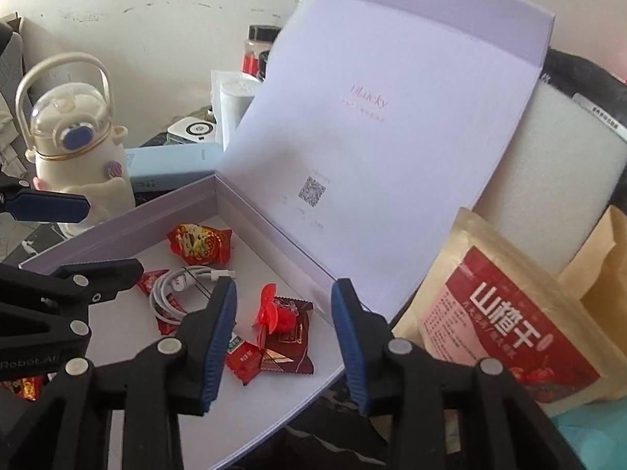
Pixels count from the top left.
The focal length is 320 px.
### If the red snack packet near [200, 244] slid into the box lid, which way would the box lid get knocked from the camera's view, right or left?
Right

### Would pushing the red snack packet near [200, 244] to the right, as seen from the camera, move it toward the box lid?
Yes

### Is it false that the red snack packet near [200, 244] is bigger than the box lid in real life?
Yes

### Which would you need a smaller bag to carry, the red snack packet near [200, 244] or the box lid?
The red snack packet

